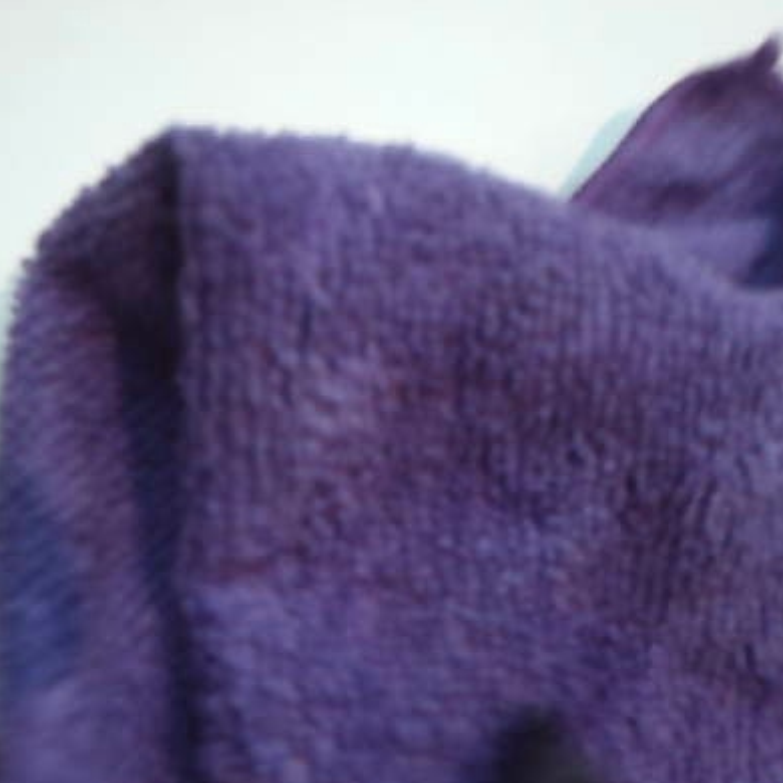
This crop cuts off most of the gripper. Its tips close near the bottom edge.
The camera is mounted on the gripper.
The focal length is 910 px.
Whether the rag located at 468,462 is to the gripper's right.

Yep

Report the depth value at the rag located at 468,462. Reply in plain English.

Looking through the camera, the rag located at 468,462 is about 100 mm away.

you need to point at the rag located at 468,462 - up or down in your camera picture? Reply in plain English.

In the wrist camera frame, the gripper points at the rag located at 468,462 by going up.

